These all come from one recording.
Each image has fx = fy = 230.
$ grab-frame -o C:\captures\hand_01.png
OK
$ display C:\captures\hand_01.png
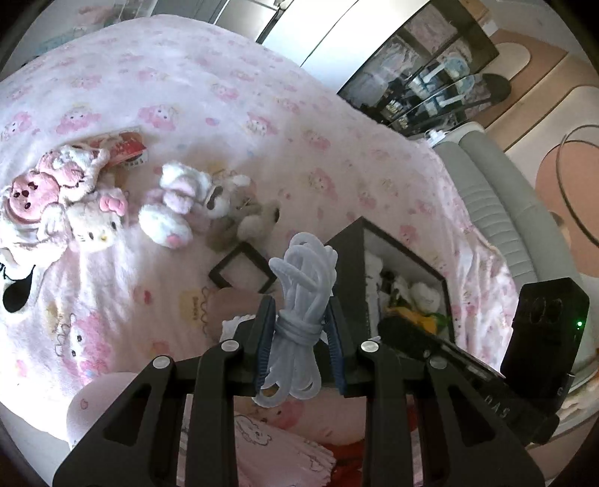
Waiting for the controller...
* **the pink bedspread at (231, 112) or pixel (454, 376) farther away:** The pink bedspread at (231, 112)
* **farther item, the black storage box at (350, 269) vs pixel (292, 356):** The black storage box at (350, 269)
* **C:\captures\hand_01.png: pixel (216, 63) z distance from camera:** 524 mm
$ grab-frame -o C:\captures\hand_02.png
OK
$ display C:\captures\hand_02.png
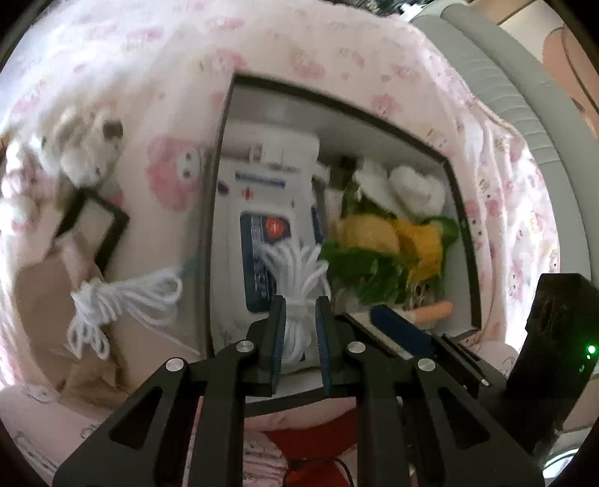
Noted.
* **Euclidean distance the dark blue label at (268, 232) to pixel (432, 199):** 196 mm
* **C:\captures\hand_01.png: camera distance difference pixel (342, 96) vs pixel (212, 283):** 1367 mm
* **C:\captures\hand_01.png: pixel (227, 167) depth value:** 367 mm
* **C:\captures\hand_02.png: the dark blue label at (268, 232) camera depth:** 175 mm
